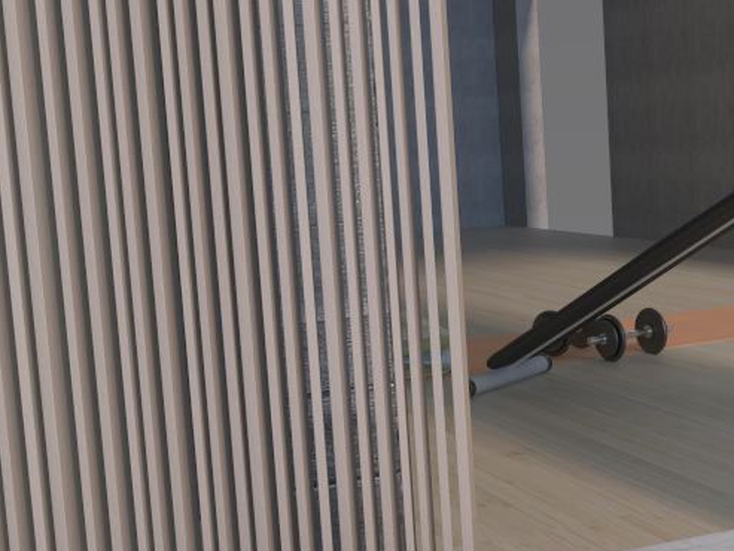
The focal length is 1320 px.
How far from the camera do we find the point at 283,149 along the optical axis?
175 cm

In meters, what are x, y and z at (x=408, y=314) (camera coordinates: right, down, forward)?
(0.06, 0.05, 1.81)

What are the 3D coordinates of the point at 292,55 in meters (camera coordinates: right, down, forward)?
(-0.10, -0.28, 1.72)

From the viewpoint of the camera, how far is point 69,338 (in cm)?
166

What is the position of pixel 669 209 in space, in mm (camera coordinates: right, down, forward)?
(2066, -453, 8973)

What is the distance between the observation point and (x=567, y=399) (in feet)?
13.8

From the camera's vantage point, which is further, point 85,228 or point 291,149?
point 291,149

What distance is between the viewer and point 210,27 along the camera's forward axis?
5.58ft

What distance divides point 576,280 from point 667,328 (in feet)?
7.65

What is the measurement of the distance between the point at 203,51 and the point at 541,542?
1.52 meters

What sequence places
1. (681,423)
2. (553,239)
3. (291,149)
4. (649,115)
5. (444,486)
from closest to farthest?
1. (444,486)
2. (291,149)
3. (681,423)
4. (649,115)
5. (553,239)

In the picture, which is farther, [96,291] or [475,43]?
[475,43]

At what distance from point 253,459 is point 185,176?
1.25ft

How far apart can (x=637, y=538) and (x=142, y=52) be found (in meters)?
1.64

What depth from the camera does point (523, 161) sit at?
11038 mm

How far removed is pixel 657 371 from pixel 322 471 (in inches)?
117

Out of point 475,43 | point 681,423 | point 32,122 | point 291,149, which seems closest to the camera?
point 32,122

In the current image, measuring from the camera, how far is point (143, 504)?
1703 millimetres

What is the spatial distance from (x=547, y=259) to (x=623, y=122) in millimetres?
1587

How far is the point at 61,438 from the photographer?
1.67m

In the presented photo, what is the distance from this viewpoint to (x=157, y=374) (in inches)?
68.1

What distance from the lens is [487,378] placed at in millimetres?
4370

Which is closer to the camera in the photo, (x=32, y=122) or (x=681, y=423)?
(x=32, y=122)
